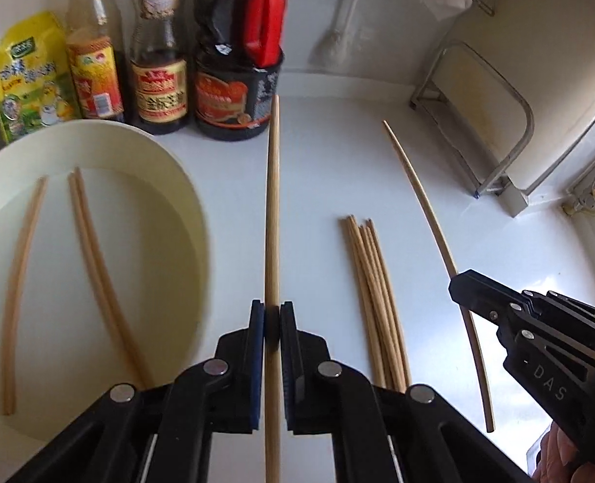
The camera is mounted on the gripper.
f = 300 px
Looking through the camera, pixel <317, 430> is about 6.8 cm away.
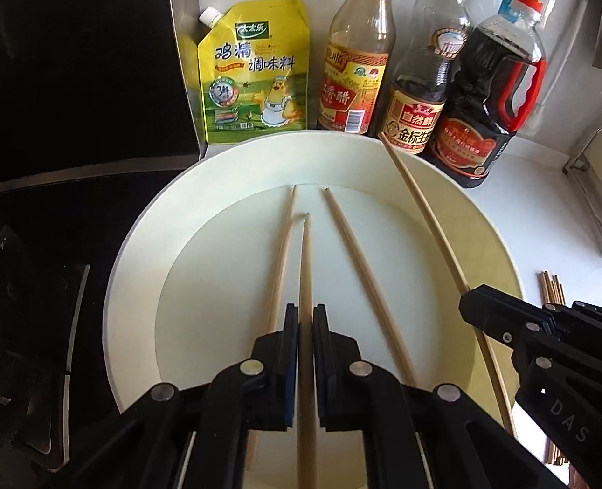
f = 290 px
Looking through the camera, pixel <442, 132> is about 28.7 cm away.
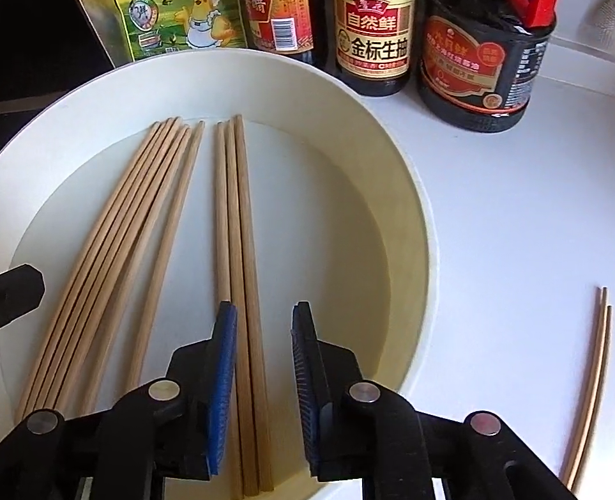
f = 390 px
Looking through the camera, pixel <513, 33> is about 19.9 cm away.
